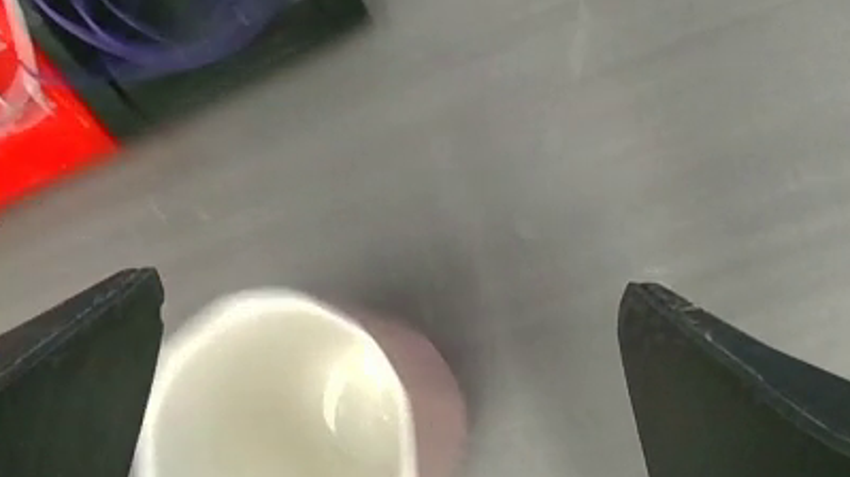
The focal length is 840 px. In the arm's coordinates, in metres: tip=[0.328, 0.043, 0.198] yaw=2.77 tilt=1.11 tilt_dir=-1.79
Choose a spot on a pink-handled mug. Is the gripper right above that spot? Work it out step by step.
Pink-handled mug: pixel (301, 443)
Going straight down, the gripper lands at: (531, 346)
Offset right in the picture: about -0.068 m
Offset up in the picture: about -0.034 m
Picture right, in the arm's axes = (cos(yaw), sin(yaw)) = (cos(2.77), sin(2.77)) = (-0.932, 0.363)
Picture up, in the arm's axes = (-sin(yaw), cos(yaw)) = (-0.363, -0.932)
Move = offset right * picture right + offset up * picture up = -0.068 * (-0.932, 0.363) + (-0.034) * (-0.363, -0.932) = (0.076, 0.007) m
Goal = tip + move = (0.328, 0.043) + (0.076, 0.007) = (0.404, 0.050) m
Length of the move = sqrt(0.076^2 + 0.007^2) = 0.076 m
Lined up (within 0.02 m)? 0.076 >= 0.02, so no
